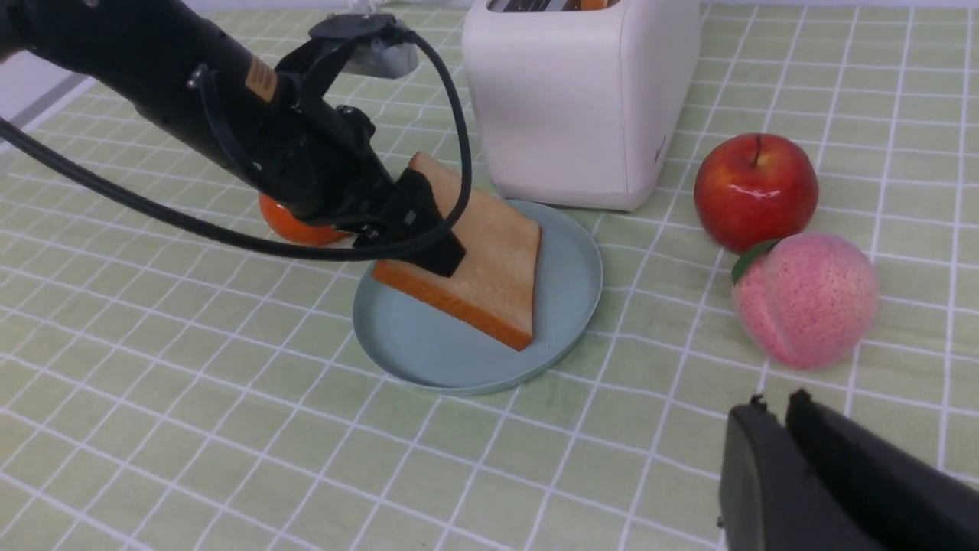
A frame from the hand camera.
Prompt: If objects in the photo were listed from top to bottom, which of the shiny red apple at (756, 184) or the fuzzy pink peach at (807, 288) would come earlier?
[a] the fuzzy pink peach [b] the shiny red apple
Response: b

Prompt: If you rotated the image a full 360 degrees, which side of the slice at (484, 295) would the fuzzy pink peach at (807, 288) be on, right or left?
[a] right [b] left
Response: a

Prompt: Sweeping sideways from the photo's centre, which direction gets you to the fuzzy pink peach at (807, 288) before you hit the edge, left or right?
[a] left [b] right
Response: b

Prompt: Sweeping upward from the bottom border of the picture, would the shiny red apple at (756, 184) be reached after the fuzzy pink peach at (807, 288)?
[a] yes [b] no
Response: a

